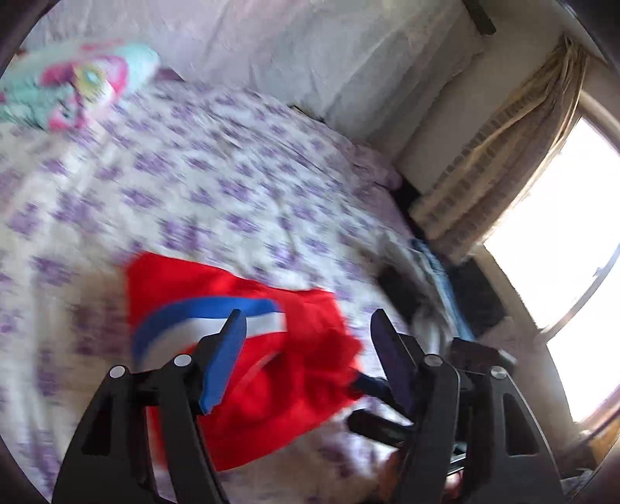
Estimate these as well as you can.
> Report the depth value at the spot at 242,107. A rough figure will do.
It's roughly 56 cm from the lens.
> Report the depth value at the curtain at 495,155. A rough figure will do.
It's roughly 57 cm from the lens.
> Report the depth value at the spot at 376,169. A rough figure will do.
It's roughly 83 cm from the lens.
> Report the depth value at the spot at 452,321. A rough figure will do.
It's roughly 43 cm from the lens.
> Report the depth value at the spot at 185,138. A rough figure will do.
It's roughly 42 cm from the lens.
